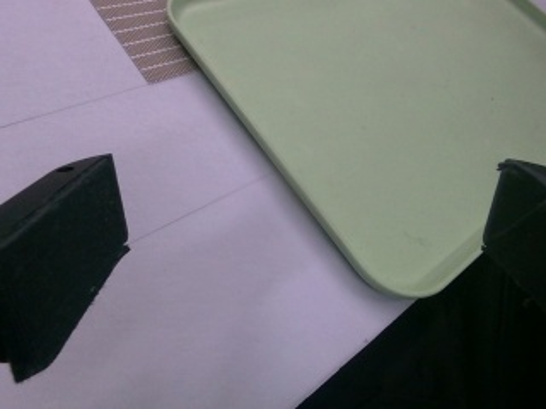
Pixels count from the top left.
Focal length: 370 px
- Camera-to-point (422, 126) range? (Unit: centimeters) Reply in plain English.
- Close to 27.1 cm.
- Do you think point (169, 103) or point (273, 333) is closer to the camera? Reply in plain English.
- It's point (273, 333).
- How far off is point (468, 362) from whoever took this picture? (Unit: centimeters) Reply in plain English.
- Roughly 20.0 cm.
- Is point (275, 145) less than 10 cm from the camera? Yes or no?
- no
